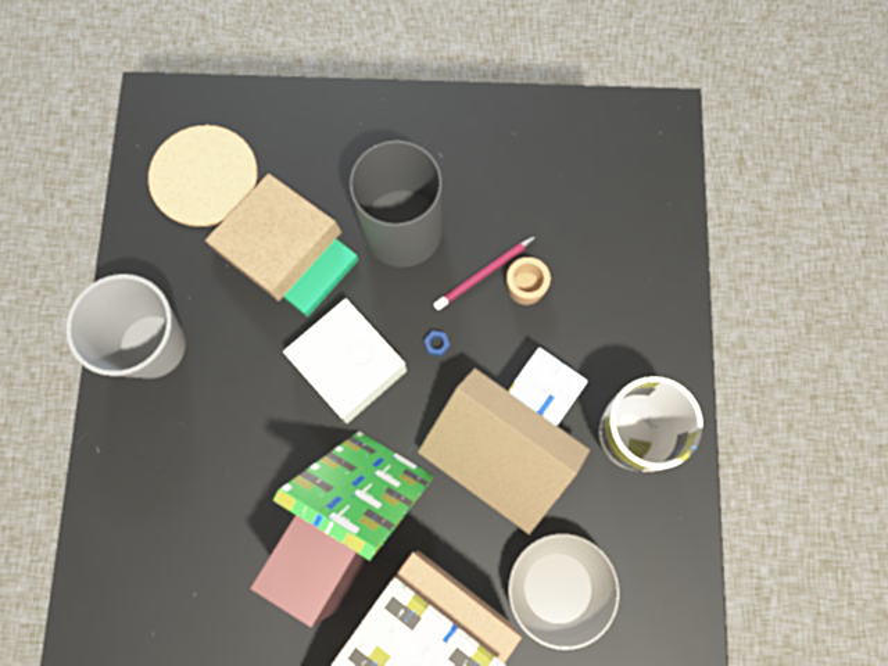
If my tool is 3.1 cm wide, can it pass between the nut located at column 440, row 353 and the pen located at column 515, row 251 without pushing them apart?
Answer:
no
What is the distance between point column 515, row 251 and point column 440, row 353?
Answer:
roughly 11.5 cm
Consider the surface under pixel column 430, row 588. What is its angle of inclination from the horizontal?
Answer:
roughly 0°
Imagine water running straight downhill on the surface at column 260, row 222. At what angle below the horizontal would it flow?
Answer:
roughly 12°
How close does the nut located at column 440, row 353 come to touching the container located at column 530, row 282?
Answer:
roughly 6.7 cm
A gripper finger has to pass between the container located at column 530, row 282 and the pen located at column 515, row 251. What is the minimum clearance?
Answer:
roughly 1.1 cm
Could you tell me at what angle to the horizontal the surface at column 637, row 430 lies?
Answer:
roughly 0°
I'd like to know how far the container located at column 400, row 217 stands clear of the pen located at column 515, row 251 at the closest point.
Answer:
roughly 3.8 cm
